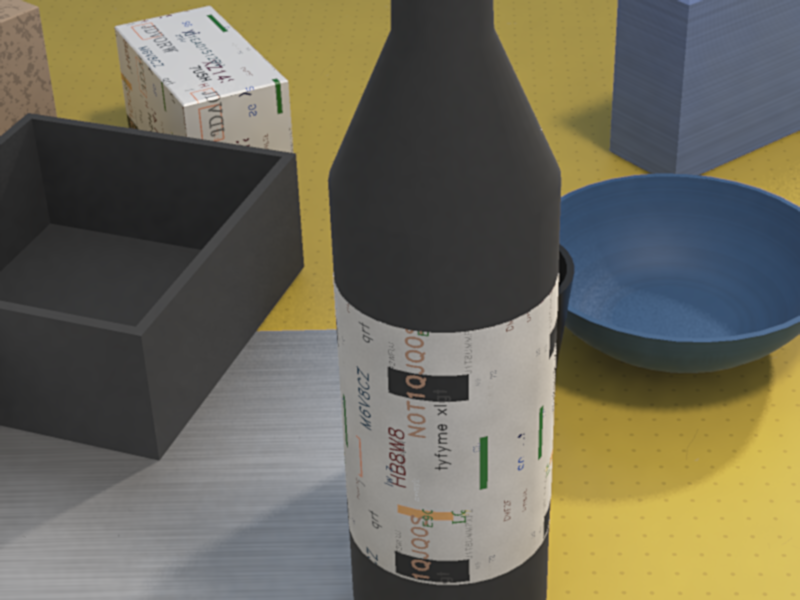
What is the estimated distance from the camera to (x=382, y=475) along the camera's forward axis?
0.538 metres

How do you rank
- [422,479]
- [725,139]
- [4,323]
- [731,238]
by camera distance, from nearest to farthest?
1. [422,479]
2. [4,323]
3. [731,238]
4. [725,139]

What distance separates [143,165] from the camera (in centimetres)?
80.2

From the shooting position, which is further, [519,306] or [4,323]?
[4,323]

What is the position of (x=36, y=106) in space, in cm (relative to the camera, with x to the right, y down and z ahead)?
(-20.6, -11.0, 88.2)

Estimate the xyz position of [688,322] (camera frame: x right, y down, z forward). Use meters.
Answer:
(0.140, 0.011, 0.756)

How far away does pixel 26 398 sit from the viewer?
0.689 meters

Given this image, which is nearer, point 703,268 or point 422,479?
point 422,479

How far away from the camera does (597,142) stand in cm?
91.9

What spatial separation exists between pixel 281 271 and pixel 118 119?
0.235 meters

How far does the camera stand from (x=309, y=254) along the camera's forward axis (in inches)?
32.45

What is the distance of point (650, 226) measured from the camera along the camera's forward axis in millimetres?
796

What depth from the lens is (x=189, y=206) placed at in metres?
0.806

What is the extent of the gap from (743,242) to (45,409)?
0.352 m

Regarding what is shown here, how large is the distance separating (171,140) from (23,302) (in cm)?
11.0

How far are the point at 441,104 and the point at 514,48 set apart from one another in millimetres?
576

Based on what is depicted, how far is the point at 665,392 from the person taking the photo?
716 mm
